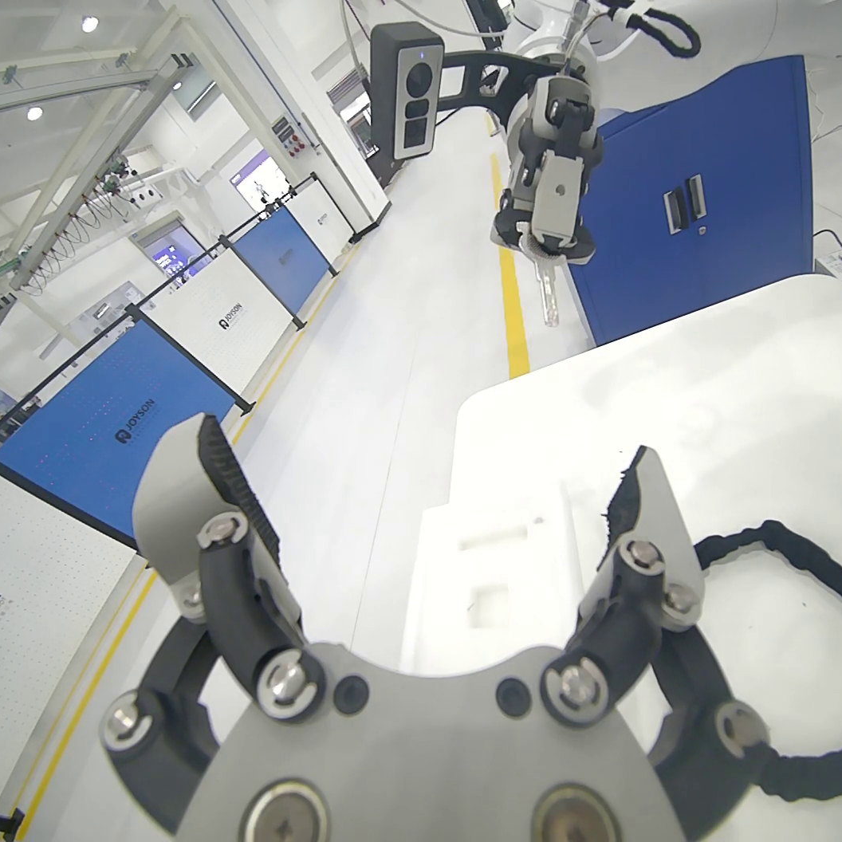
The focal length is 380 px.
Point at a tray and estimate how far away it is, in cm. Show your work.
Pixel: (440, 574)
Opposite edges: (409, 596), (578, 567)
Size in the image = √((578 − 409)² + (596 − 567)²) = 171 px
Physical size ≈ 20.5 cm
Depth = focal length × physical size / size in the image = 380 × 20.5 / 171 = 45.6 cm
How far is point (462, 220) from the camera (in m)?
3.82
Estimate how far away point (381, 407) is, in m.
2.18
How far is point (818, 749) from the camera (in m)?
0.24
